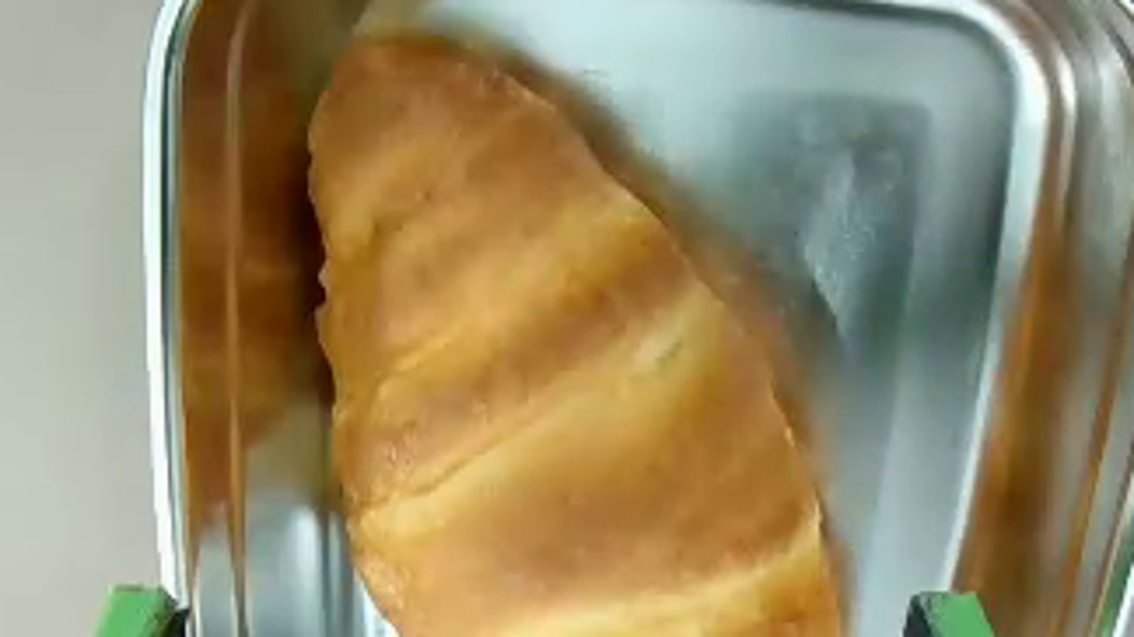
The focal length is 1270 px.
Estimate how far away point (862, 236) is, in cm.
18.7
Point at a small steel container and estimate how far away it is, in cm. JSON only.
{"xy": [925, 99], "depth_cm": 17.9}
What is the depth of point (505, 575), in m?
0.164
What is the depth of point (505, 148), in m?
0.173
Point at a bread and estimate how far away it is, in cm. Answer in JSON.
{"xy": [568, 449], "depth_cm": 16.2}
